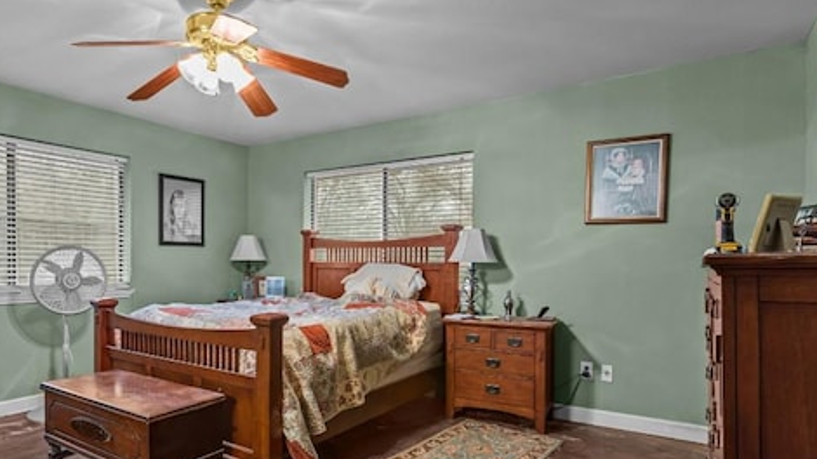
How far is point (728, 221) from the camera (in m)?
1.57
